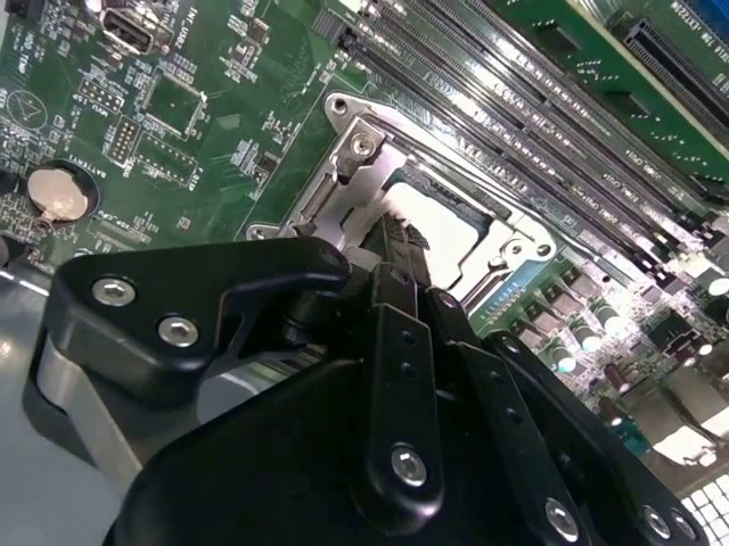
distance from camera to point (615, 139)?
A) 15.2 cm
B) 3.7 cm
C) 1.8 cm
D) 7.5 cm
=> A
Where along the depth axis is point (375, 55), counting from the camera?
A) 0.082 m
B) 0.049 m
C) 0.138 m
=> C
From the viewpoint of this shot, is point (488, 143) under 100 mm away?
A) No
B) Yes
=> A
